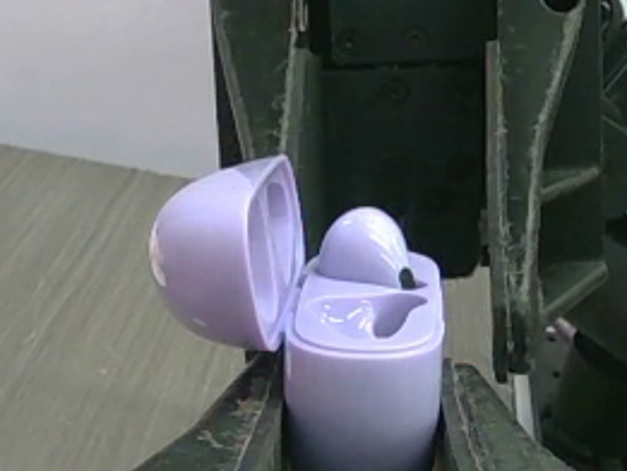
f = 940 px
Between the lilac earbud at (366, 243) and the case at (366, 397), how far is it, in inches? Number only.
1.2
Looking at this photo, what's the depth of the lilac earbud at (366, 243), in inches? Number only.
5.3
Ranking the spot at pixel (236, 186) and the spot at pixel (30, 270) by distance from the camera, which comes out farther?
spot at pixel (30, 270)
